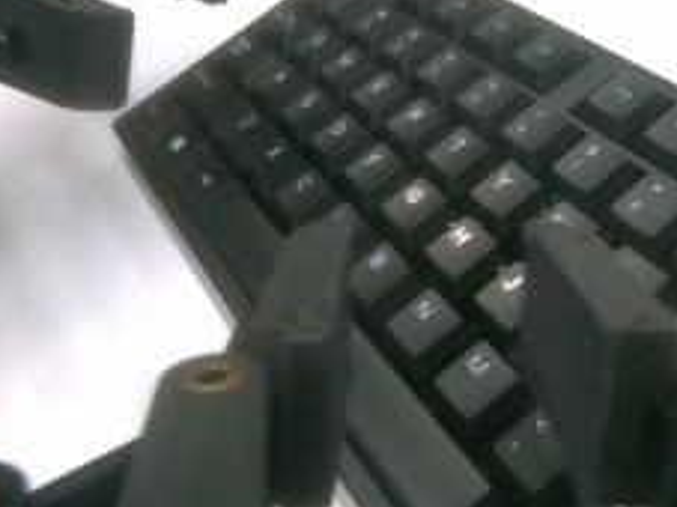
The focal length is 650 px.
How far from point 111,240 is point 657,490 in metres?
0.195

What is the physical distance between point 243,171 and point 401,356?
84 millimetres

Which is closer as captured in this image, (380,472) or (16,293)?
(380,472)

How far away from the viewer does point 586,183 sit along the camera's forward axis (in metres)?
0.152

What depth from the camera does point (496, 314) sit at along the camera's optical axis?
14.3cm

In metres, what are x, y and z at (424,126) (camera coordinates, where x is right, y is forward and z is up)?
(0.025, 0.181, 0.036)

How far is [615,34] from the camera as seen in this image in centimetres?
20.8

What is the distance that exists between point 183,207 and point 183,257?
0.017 m

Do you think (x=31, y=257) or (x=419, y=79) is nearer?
(x=419, y=79)

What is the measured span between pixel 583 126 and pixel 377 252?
0.205 ft

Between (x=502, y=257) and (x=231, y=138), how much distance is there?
9.9cm

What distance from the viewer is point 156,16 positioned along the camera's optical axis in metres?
0.306

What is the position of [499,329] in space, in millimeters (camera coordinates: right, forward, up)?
(36, 142, -17)

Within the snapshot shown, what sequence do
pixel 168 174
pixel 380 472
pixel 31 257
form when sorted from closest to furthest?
pixel 380 472 → pixel 168 174 → pixel 31 257

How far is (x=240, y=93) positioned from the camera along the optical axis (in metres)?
0.223

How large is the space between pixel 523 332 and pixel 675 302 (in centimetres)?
5.0

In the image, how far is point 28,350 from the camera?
8.36 inches

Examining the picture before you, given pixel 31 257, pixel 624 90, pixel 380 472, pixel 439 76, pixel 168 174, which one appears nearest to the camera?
pixel 380 472

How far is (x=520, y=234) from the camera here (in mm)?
155

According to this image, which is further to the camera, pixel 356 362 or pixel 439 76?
pixel 439 76

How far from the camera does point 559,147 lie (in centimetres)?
16.5

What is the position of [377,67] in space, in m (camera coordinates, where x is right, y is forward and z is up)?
(0.013, 0.204, 0.060)

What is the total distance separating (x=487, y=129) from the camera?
17.6 centimetres
